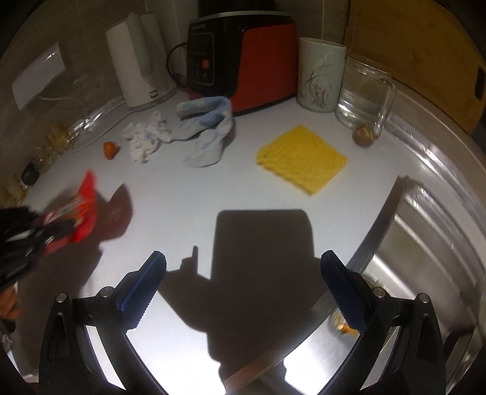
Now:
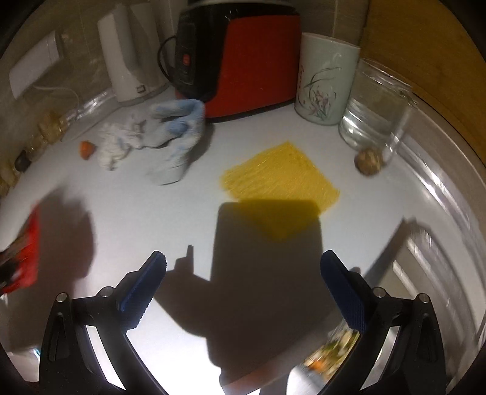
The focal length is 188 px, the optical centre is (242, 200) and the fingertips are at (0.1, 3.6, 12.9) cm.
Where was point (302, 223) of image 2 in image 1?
[323, 182]
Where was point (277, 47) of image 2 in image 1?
[280, 51]
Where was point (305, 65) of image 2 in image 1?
[304, 64]
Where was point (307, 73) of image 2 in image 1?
[307, 71]
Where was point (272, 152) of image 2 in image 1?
[290, 133]
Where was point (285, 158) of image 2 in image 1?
[301, 137]
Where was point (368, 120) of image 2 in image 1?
[358, 104]
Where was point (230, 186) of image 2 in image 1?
[265, 159]
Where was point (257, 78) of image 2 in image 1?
[267, 77]
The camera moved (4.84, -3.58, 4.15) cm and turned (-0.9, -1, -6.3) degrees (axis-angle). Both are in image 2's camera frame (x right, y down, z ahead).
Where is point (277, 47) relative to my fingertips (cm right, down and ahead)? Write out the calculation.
Same point in image 1: (280, 51)
Lens distortion: too large to triangulate
Depth ≈ 19.6 cm
Right of the camera ≈ 4.9 cm
Down from the camera ≈ -21.7 cm
Offset = (right, down, depth) - fingertips = (4.9, -21.7, 19.6) - (0.1, 3.6, 12.9) = (4.8, -25.3, 6.7) cm
Between the fingers? no
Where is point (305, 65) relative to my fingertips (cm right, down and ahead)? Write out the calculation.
Same point in image 1: (304, 64)
Lens distortion: too large to triangulate
Depth ≈ 19.7 cm
Right of the camera ≈ 8.6 cm
Down from the camera ≈ -18.5 cm
Offset = (right, down, depth) - fingertips = (8.6, -18.5, 19.7) - (0.1, 3.6, 12.9) = (8.5, -22.1, 6.8) cm
Between the fingers? no
